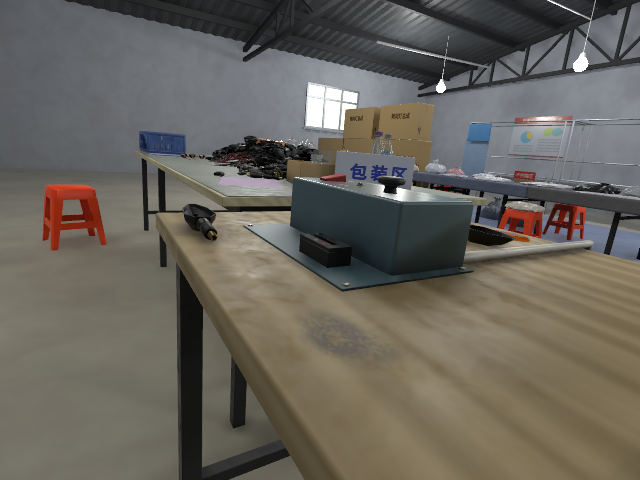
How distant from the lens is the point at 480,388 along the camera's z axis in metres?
0.217

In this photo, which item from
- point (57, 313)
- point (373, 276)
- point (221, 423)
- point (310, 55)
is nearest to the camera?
point (373, 276)

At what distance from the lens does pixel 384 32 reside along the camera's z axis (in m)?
9.004

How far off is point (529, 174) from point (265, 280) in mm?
5130

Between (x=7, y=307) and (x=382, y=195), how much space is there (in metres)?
2.168

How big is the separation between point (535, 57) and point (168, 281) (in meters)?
11.077

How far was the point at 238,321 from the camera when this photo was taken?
0.274 metres

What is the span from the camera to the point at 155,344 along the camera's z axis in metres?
1.593

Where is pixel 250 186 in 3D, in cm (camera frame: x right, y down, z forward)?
(-22.4, -17.3, 117.5)

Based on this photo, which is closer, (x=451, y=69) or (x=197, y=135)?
(x=197, y=135)

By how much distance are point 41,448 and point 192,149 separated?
9.182m

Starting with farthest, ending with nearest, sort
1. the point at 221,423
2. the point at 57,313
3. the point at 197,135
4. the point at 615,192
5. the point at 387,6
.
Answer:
the point at 197,135
the point at 387,6
the point at 615,192
the point at 57,313
the point at 221,423

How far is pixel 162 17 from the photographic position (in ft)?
26.617

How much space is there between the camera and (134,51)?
8240 mm

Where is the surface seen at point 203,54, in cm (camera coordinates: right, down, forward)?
(-286.9, -456.8, 895.8)

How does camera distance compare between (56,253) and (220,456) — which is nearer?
(220,456)

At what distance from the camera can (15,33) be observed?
7195 mm

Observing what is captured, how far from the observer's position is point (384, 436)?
0.569ft

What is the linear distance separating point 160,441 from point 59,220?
230.7cm

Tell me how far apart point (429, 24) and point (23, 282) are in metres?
9.479

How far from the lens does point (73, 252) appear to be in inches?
106.35

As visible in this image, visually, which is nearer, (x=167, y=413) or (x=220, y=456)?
(x=220, y=456)

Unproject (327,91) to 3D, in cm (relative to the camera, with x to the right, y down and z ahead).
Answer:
(22.4, -443.1, 1085.3)
